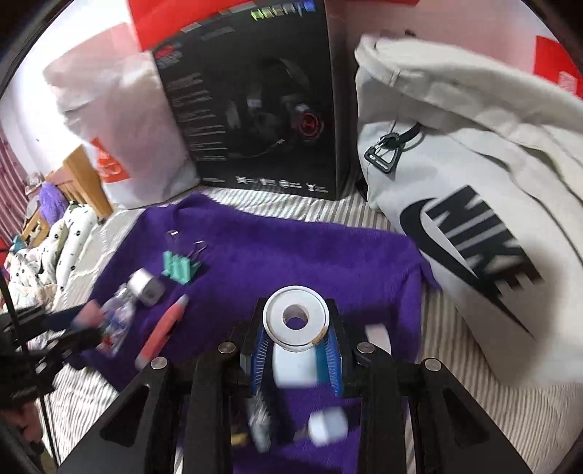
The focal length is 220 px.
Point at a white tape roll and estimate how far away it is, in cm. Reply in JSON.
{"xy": [292, 302], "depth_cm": 10.1}
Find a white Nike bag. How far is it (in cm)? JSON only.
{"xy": [484, 190], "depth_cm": 10.3}
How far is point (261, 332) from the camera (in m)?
0.09
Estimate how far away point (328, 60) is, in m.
0.14
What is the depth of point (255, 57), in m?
0.15
